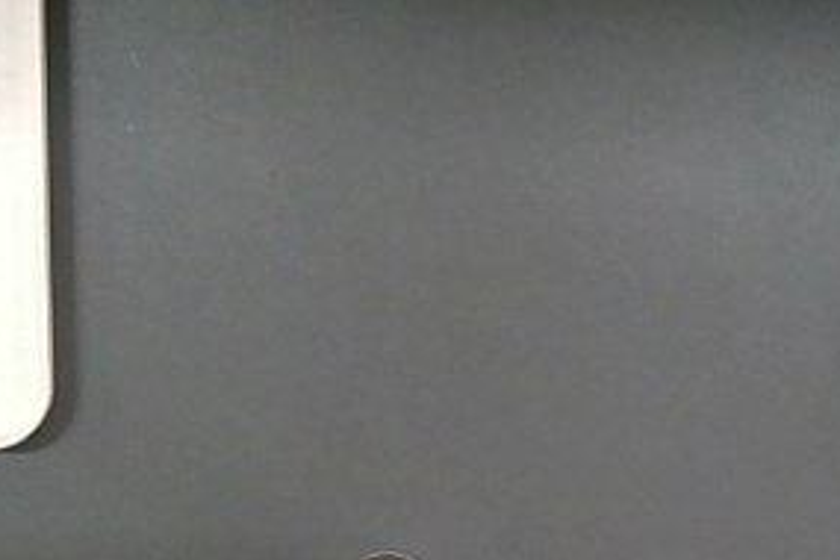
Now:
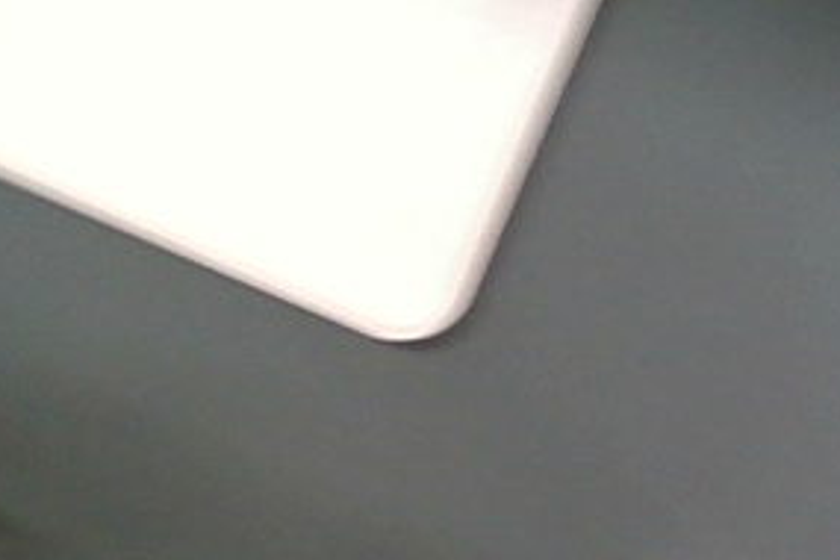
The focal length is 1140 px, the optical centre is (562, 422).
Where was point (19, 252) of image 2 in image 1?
out of view
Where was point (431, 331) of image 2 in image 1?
[36, 426]
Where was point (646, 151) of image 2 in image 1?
[155, 193]
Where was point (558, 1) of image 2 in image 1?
[22, 94]
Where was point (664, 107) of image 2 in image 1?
[153, 148]
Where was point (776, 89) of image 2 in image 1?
[243, 92]
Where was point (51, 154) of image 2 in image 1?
out of view
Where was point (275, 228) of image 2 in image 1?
out of view
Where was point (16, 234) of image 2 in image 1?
out of view
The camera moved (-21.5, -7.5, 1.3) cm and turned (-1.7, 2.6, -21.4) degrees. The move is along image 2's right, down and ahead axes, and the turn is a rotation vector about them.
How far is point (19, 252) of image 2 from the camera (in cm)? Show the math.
Match in image 1: out of view, so can't triangulate
Depth by eye: about 57.2 cm
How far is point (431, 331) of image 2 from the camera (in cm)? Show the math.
Match in image 1: (36, 426)
Lens distortion: small
With the camera's turn undone = (36, 426) rotated by (1.7, -2.6, 21.4) degrees = (14, 186)
Shift in x = 14 - 431 = -417 px
Pixels from centre = 14 - 562 = -548 px
Depth = (focal length * move right - pixels from centre * move ahead) / shift = (1140 * (-21.5) - (-548) * 1.3) / (-417) = (-24510 - (-712.4)) / (-417) = -23797.6 / (-417) = 57.1 cm
